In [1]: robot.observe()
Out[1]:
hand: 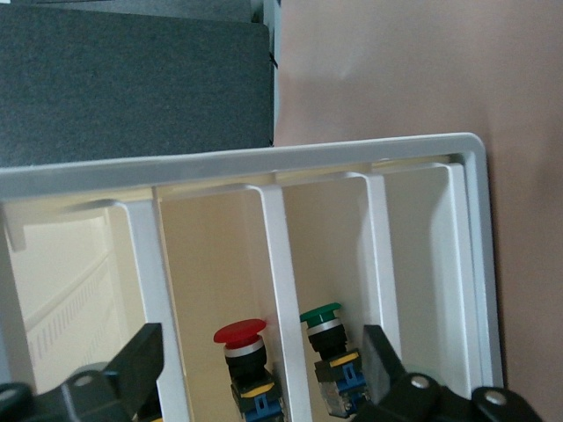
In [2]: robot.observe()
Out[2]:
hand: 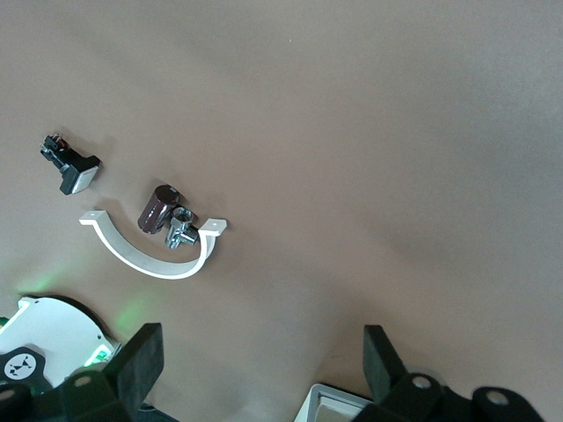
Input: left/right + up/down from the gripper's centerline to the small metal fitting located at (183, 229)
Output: The move is 11.0 centimeters to the left and 2.3 centimeters up.
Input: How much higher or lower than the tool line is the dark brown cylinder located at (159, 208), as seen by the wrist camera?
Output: A correction of 5.1 centimeters up.
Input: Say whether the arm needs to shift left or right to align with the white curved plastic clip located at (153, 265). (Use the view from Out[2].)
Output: The white curved plastic clip located at (153, 265)? left.
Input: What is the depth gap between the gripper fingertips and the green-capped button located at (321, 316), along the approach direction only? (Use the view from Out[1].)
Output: That'd be 10.1 centimeters.
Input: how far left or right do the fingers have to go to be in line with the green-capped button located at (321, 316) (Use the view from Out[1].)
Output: It's 3.9 centimeters to the right.
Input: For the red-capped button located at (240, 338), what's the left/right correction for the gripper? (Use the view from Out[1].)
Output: That's 2.0 centimeters to the left.
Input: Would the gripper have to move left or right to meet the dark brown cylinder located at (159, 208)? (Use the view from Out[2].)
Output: Left, as far as I can tell.
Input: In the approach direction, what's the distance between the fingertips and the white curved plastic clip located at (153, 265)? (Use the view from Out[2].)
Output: 30.0 centimeters from the fingertips.
